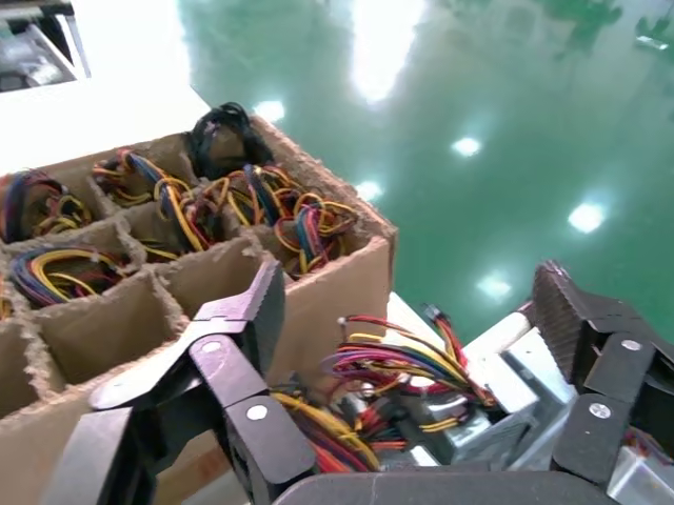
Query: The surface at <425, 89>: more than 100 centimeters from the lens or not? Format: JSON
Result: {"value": true}
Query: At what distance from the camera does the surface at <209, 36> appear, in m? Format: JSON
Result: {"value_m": 2.876}
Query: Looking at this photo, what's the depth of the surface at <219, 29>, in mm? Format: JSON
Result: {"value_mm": 2949}
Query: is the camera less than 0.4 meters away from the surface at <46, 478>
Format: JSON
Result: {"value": true}
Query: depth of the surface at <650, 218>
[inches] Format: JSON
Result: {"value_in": 76.9}
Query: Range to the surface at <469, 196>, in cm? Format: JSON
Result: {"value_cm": 200.8}
